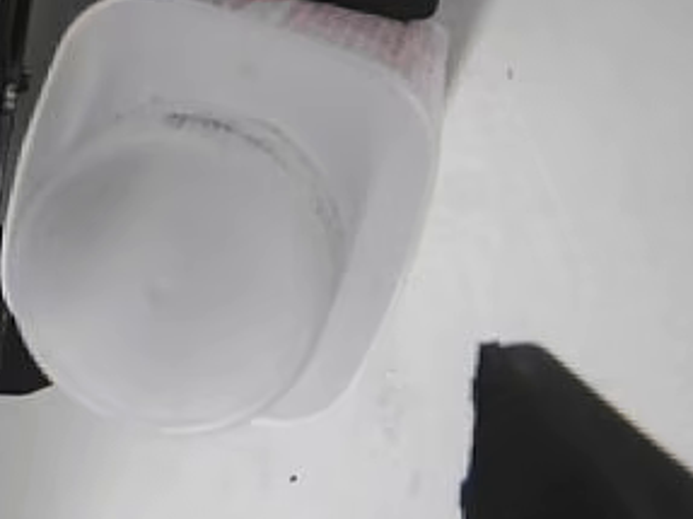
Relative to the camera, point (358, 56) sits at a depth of 16.2 centimeters.
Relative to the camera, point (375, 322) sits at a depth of 16.6 centimeters.
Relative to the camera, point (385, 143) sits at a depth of 15.9 centimeters.
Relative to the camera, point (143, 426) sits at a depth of 14.5 centimeters.
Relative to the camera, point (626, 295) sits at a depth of 26.1 centimeters.
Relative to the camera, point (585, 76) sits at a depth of 24.7 centimeters.
